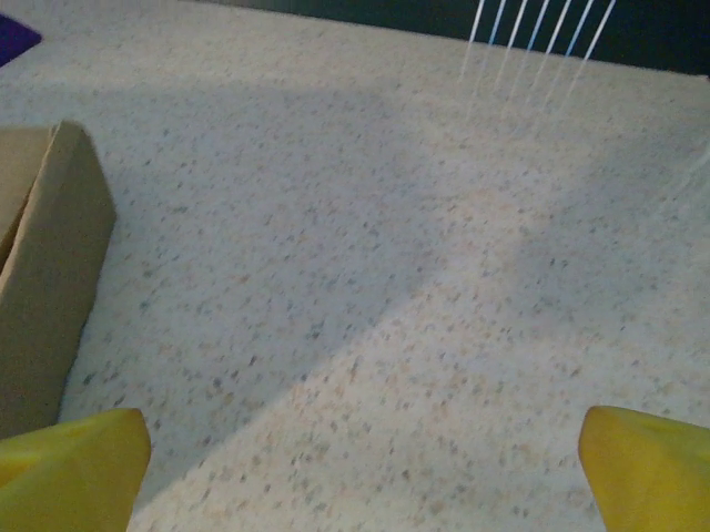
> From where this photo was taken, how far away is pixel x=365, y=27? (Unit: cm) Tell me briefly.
Pixel x=365, y=27 has a depth from the camera of 40.8 centimeters.
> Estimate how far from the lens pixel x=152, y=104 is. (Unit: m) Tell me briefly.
Pixel x=152, y=104 appears at a camera distance of 0.288 meters.
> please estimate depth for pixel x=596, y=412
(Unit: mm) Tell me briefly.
Pixel x=596, y=412 is at a depth of 88 millimeters.
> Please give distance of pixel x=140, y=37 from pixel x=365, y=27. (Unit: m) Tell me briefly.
The actual distance between pixel x=140, y=37 and pixel x=365, y=27 is close to 0.197 meters.
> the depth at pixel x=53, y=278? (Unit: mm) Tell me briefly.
The camera sees pixel x=53, y=278 at a depth of 153 millimeters.
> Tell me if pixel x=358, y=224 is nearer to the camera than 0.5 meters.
yep
